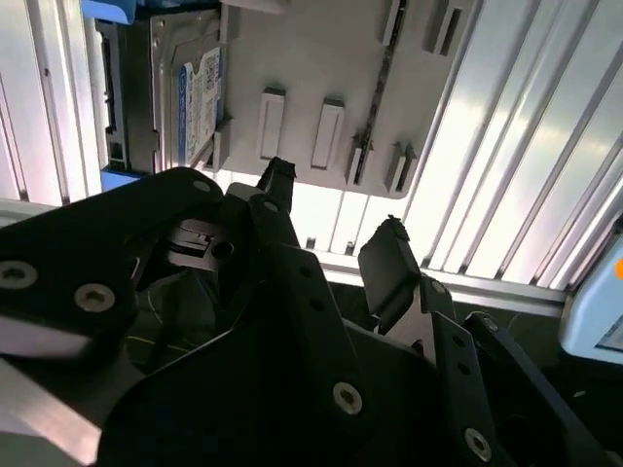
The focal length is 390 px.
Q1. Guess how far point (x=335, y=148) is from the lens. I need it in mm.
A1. 314 mm

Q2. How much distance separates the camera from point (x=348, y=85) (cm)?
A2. 29.7 cm

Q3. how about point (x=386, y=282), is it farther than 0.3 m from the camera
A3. no

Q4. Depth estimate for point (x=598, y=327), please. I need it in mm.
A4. 388 mm

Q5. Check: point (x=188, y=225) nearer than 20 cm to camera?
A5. yes

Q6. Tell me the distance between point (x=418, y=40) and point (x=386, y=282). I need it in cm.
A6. 22.1 cm

